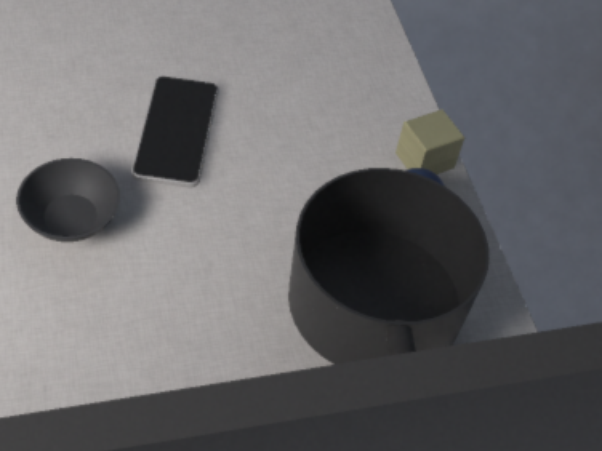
camera range to the block at (429, 143): 107.5 cm
the pot at (385, 266) ↔ the block at (429, 143) distance: 13.7 cm
the pot at (385, 266) camera range: 103.6 cm
Distance (the bowl at (68, 199), the phone at (175, 131)): 13.8 cm
